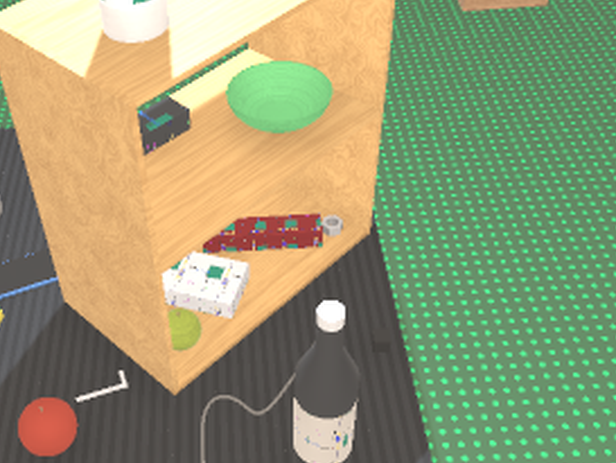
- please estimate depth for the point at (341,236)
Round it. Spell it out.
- one hundred thirty-eight centimetres
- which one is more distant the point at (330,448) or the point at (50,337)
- the point at (50,337)
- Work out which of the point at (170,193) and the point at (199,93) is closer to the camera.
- the point at (170,193)
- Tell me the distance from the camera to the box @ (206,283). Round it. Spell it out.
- one hundred twenty-five centimetres
